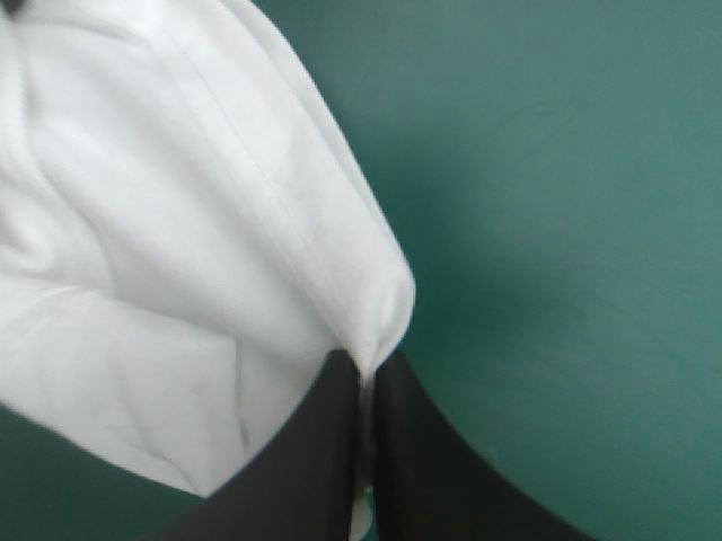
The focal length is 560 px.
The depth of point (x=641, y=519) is 17.9 cm.
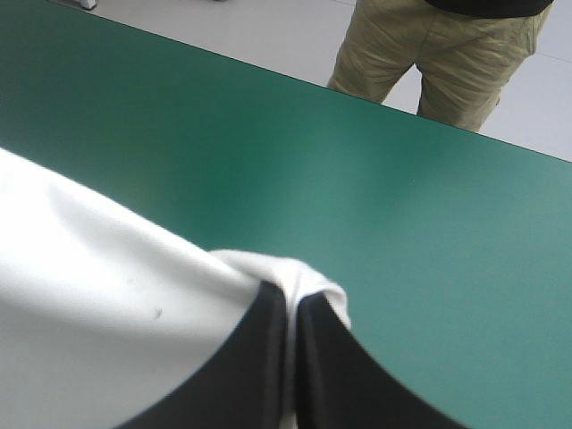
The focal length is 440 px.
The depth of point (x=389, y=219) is 60.4 cm.
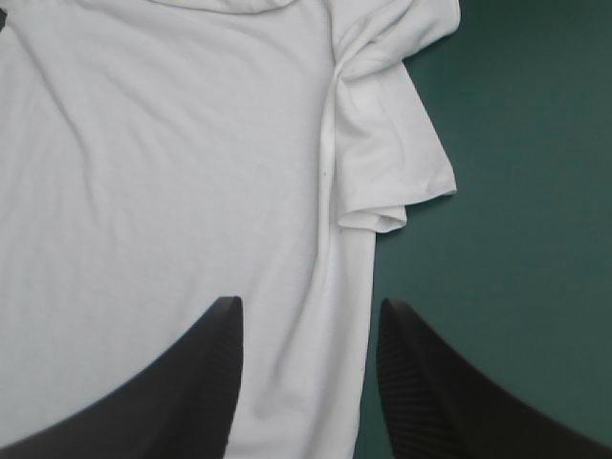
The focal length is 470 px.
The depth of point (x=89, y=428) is 6.5 cm.
